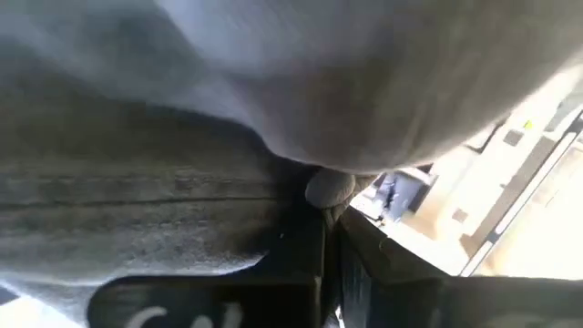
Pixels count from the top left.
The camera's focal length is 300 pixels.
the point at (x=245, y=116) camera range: 7.6 centimeters.
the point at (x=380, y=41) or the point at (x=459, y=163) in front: The point at (x=380, y=41).
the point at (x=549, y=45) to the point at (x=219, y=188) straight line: 8.6 centimeters.
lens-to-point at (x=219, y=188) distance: 8.2 centimeters.
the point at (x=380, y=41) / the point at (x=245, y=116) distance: 3.6 centimeters.
